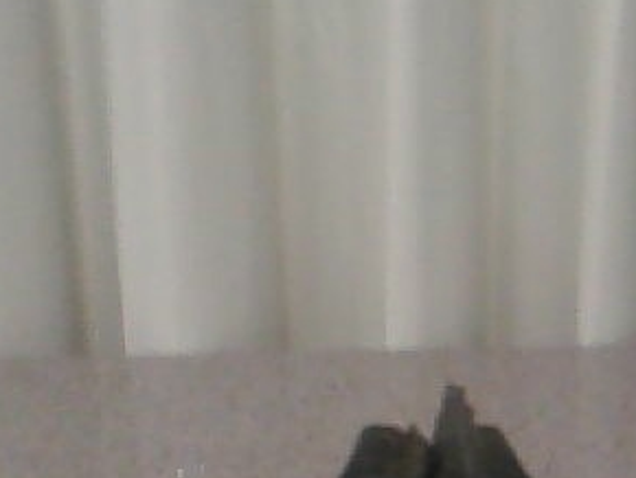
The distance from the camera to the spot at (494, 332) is 76 cm.
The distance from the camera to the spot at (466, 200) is 73 cm.
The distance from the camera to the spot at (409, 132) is 71 cm.
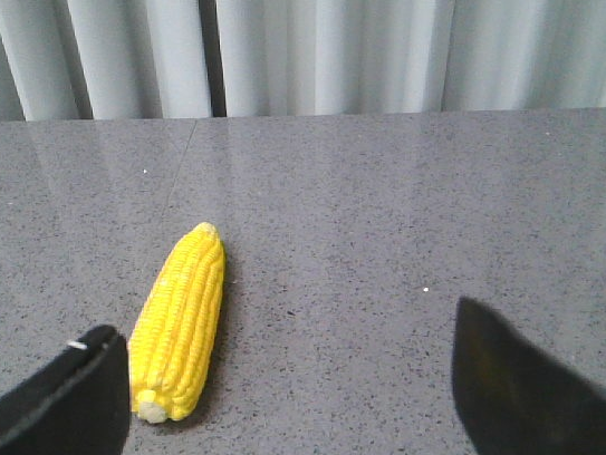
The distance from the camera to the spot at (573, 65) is 70 cm.
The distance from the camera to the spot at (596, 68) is 69 cm.
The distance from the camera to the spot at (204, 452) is 32 cm.
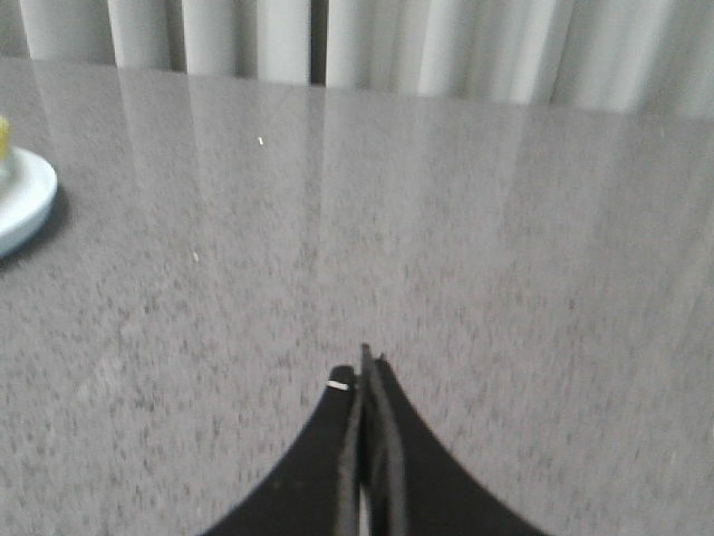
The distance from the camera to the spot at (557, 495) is 21 cm.
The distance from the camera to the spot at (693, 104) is 67 cm.
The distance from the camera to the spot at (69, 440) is 22 cm.
